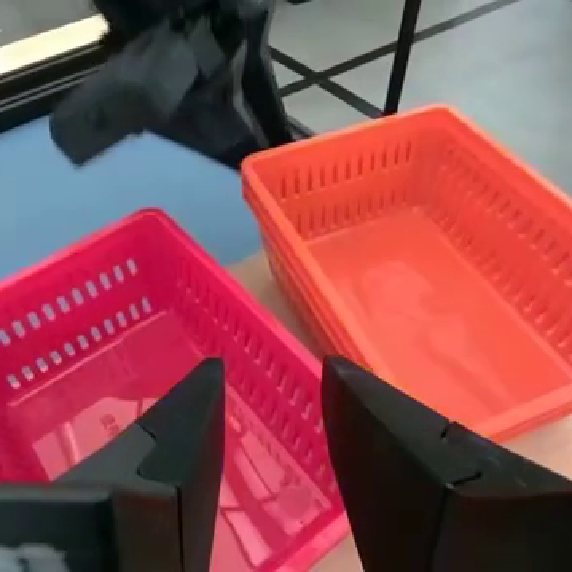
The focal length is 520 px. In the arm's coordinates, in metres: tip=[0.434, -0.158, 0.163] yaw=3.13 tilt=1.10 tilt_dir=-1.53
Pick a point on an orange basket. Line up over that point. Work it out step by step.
Orange basket: at (459, 286)
Spot straight below the gripper: (280, 553)
Gap right in the picture: about 0.098 m
Gap up in the picture: about 0.116 m
Picture right, in the arm's axes = (cos(yaw), sin(yaw)) = (cos(3.13), sin(3.13)) = (-1.000, 0.012)
Picture up, in the arm's axes = (-sin(yaw), cos(yaw)) = (-0.012, -1.000)
Move = gap right * picture right + gap up * picture up = 0.098 * (-1.000, 0.012) + 0.116 * (-0.012, -1.000) = (-0.099, -0.115) m
Target = tip + move = (0.434, -0.158) + (-0.099, -0.115) = (0.335, -0.273) m
Length of the move = sqrt((-0.099)^2 + (-0.115)^2) = 0.152 m
Lined up to begin with (within 0.02 m)? 0.152 >= 0.02, so no
